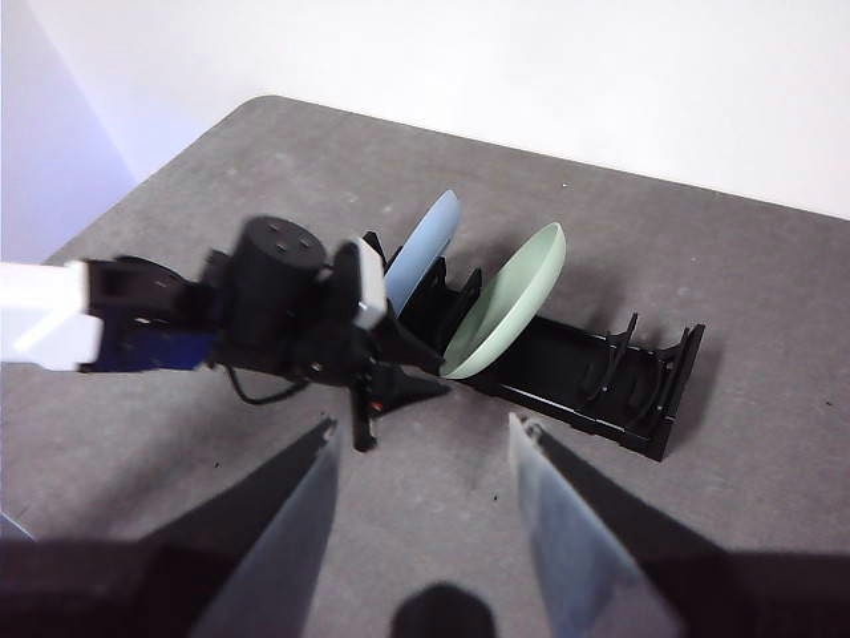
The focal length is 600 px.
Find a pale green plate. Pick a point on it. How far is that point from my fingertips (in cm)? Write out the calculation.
Where the fingertips would meet: at (435, 432), depth ~ 13.4 cm
Pale green plate: at (485, 344), depth ~ 53.9 cm
Ahead = object depth - fingertip depth = 53.9 - 13.4 = 40.5 cm
Right of the fingertips ~ 4.5 cm
Down from the fingertips ~ -0.1 cm
Total distance = sqrt(ahead**2 + right**2 + down**2) = sqrt(40.5**2 + 4.5**2 + (-0.1)**2) = 40.7 cm
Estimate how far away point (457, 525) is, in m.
0.571
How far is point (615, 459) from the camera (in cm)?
59.5
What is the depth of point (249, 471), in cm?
63.3
